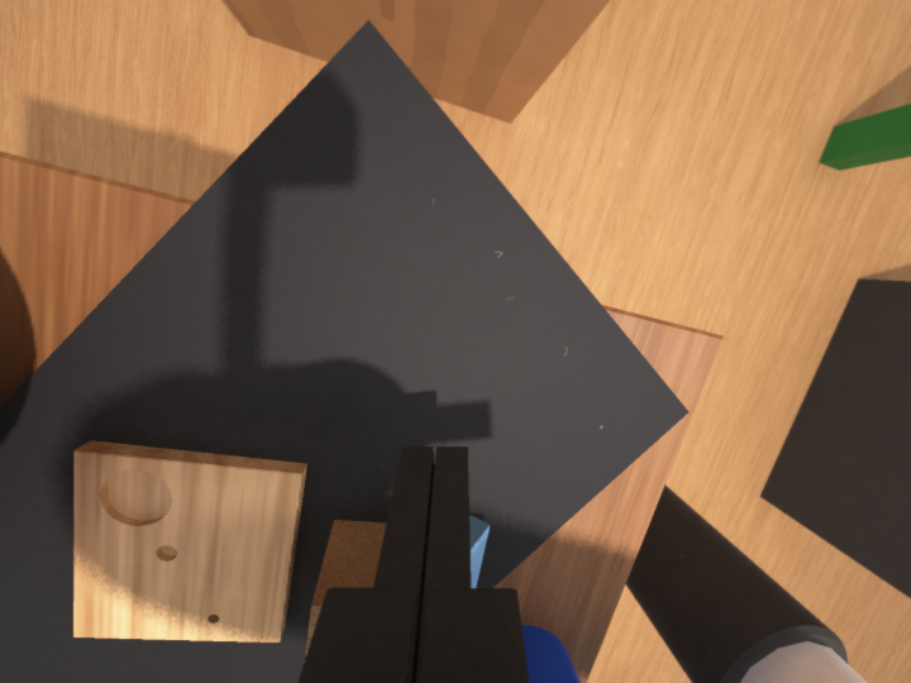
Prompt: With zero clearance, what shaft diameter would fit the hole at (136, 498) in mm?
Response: 27 mm.

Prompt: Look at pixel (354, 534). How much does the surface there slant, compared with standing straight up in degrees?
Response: 0°.

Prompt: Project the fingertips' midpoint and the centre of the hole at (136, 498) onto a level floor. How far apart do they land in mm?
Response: 126 mm.

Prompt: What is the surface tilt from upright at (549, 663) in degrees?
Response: 4°.

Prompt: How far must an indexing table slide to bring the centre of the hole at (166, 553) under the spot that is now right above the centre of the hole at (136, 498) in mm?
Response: 29 mm.

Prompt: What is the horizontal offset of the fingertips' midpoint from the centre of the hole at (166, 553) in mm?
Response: 127 mm.

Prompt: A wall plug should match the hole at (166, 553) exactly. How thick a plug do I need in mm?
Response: 8 mm.

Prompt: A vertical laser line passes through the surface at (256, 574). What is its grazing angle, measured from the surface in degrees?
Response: 90°.

